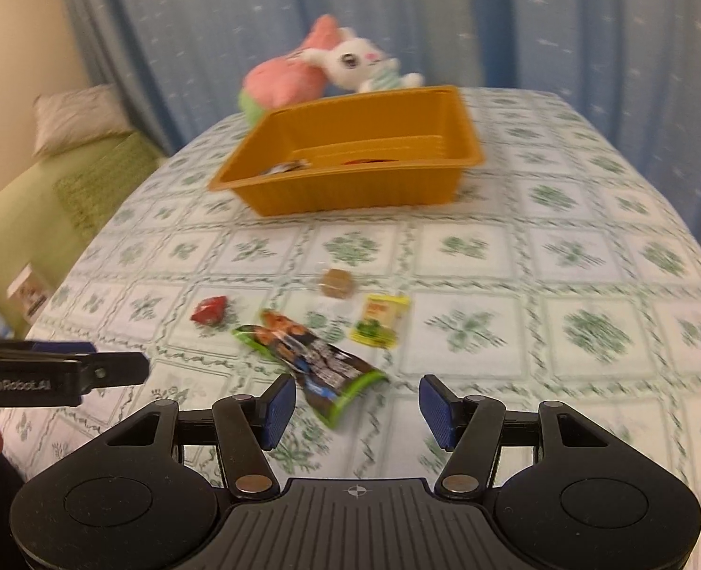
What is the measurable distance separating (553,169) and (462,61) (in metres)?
0.42

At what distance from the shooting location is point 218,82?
99.1 centimetres

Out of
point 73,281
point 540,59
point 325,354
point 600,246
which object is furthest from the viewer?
point 540,59

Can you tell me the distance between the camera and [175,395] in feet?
0.78

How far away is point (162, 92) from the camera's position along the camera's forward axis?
3.689 feet

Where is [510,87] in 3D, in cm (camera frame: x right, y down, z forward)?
(36.6, -46.0, 66.3)

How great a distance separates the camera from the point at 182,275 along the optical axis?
343 mm

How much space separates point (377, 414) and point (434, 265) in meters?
0.13

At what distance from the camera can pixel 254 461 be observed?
0.207ft

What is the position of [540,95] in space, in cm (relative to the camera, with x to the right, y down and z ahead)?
(37.9, -38.6, 56.3)

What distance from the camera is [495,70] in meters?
0.64

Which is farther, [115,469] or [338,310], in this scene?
[338,310]

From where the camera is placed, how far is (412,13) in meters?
0.64

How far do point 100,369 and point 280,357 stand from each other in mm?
116

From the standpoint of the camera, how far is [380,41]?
713 millimetres

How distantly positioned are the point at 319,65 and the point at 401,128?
0.680 feet

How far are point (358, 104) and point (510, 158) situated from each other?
0.692 ft

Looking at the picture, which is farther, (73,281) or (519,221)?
(73,281)

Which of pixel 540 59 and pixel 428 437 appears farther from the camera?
pixel 540 59

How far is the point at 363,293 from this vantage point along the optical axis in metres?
0.27

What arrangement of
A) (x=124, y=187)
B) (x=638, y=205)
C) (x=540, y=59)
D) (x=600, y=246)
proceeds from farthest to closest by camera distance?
(x=124, y=187) > (x=540, y=59) > (x=638, y=205) > (x=600, y=246)

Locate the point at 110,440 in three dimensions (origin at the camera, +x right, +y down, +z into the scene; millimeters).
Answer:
(-55, 35, 61)

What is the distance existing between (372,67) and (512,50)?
383 mm
